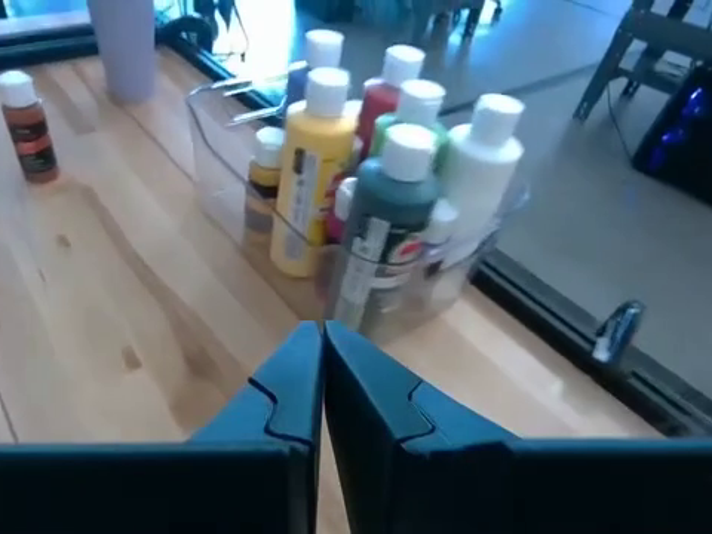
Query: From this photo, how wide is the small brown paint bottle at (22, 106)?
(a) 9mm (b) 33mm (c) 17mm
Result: (b)
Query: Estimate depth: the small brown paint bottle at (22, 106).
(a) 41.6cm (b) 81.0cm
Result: (a)
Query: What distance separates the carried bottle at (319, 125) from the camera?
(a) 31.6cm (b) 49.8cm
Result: (a)
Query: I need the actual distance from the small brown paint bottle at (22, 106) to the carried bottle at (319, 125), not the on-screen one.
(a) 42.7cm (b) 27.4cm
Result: (b)
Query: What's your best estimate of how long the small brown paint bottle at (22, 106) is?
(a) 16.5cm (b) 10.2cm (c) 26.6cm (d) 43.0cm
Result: (b)
